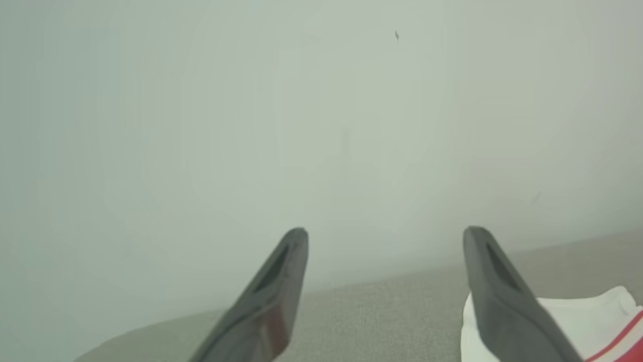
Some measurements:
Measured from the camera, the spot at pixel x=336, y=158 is 55.1 centimetres away.
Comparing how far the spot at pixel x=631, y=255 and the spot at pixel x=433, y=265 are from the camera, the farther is the spot at pixel x=433, y=265.
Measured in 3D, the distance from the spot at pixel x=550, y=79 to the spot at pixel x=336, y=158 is 31.6 centimetres.
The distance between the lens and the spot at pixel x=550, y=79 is 51.2 centimetres.
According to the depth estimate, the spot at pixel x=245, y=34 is 51.4 centimetres from the camera.
